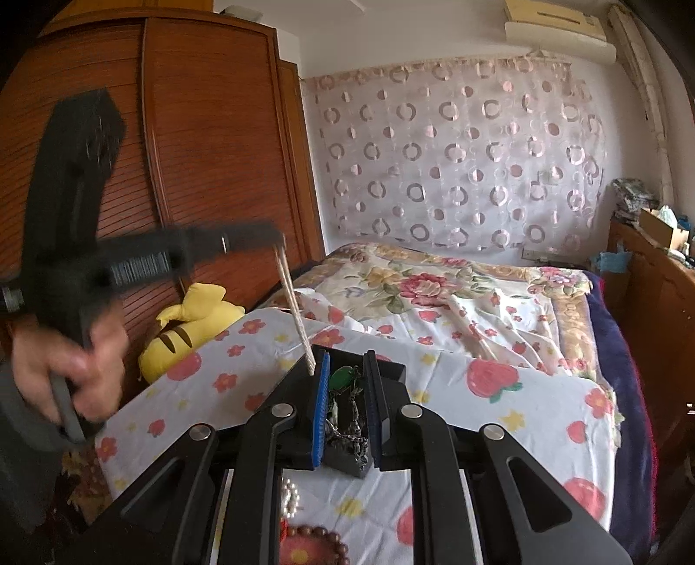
Work out how far point [369, 80] is from the camera's viewpoint. Round it.
Answer: 1.6 m
is point [439, 177] further away than 3 m from cam
(yes/no)
Answer: no
Out of point [203, 117] and point [461, 174], which is closer in?
Answer: point [203, 117]
Guess how far point [159, 439] is from the lens. Round it.
Answer: 0.3 m
how far away is point [559, 195] from the camera in this shot
Round it.
Answer: 1.3 m
